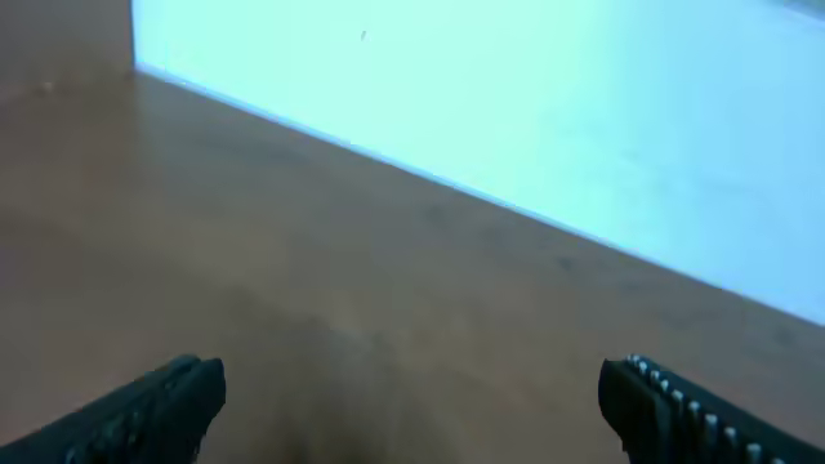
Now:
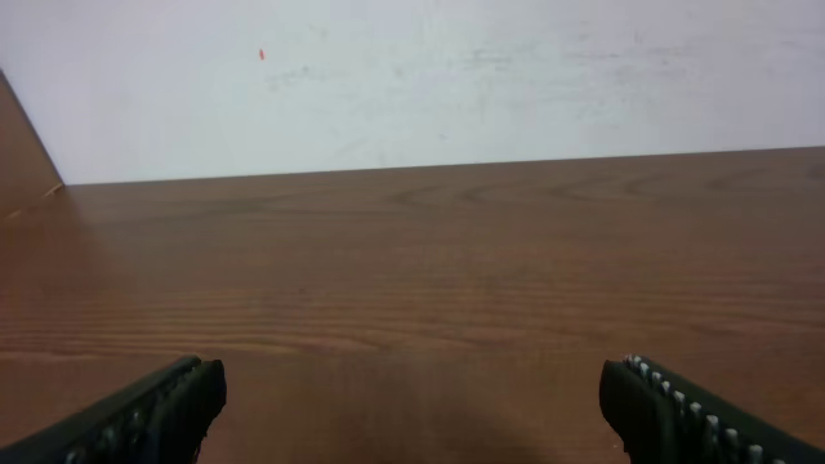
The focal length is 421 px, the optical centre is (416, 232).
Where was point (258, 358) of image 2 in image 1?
[271, 308]
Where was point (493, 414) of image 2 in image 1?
[448, 435]
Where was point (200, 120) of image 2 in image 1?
[283, 63]
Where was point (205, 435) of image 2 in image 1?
on the gripper
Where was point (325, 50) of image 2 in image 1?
[420, 54]
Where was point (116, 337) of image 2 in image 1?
[155, 237]
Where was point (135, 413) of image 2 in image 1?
on the gripper
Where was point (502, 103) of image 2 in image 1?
[551, 165]
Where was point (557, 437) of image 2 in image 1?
out of view
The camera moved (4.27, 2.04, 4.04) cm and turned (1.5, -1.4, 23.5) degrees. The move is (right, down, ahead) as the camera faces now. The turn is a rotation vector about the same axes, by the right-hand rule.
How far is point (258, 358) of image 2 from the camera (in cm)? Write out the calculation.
In image 1: (271, 308)
Lens distortion: small
With the camera's turn undone = (271, 308) rotated by (-1.5, 1.4, -23.5) degrees = (326, 368)
Disparity in x = 326 − 258 = 68 px
Pixels from centre = 326 − 416 = -90 px
Depth = (focal length × move right − pixels from centre × move ahead) ÷ disparity = (421 × 4.27 − (-90) × 4.04) ÷ 68 = (1797.67 − (-363.6)) ÷ 68 = 2161.27 ÷ 68 = 31.8 cm
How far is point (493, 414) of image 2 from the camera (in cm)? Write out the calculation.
In image 1: (448, 435)
Lens distortion: small
With the camera's turn undone = (448, 435) rotated by (-1.5, 1.4, -23.5) degrees = (541, 417)
Disparity in x = 541 − 493 = 48 px
Pixels from centre = 541 − 416 = 125 px
Depth = (focal length × move right − pixels from centre × move ahead) ÷ disparity = (421 × 4.27 − 125 × 4.04) ÷ 48 = (1797.67 − 505) ÷ 48 = 1292.67 ÷ 48 = 26.9 cm
